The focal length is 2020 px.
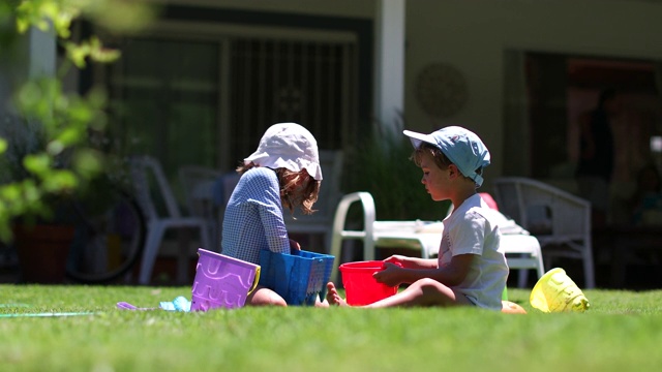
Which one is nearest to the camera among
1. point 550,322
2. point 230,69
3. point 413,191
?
point 550,322

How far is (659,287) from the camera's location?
16.7m

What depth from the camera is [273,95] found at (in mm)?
20187

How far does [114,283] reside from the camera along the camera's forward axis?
14.9m

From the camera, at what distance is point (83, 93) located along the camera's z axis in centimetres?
1836

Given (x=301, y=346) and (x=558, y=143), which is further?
(x=558, y=143)

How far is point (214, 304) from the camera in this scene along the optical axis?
7336mm

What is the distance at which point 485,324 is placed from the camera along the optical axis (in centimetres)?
509

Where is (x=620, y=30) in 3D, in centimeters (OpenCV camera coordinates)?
(310, -167, 2161)

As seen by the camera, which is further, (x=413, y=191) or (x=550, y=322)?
(x=413, y=191)

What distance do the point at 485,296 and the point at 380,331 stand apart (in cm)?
239

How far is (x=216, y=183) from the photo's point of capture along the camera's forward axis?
15227mm

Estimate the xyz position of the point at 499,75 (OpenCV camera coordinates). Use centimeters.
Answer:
(176, -115, 2114)

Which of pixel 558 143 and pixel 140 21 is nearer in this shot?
pixel 140 21

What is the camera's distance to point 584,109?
861 inches

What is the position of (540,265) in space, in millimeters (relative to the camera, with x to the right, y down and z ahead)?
(1150, 435, 11078)

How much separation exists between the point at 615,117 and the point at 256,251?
14.8 m

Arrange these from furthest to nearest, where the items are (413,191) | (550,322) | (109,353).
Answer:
1. (413,191)
2. (550,322)
3. (109,353)

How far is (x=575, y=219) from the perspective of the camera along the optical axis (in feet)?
51.0

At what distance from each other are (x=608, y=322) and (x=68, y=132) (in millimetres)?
3229

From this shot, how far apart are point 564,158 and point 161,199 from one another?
499 cm

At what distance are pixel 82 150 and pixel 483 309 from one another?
12.7 ft

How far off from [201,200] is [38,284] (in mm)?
3745
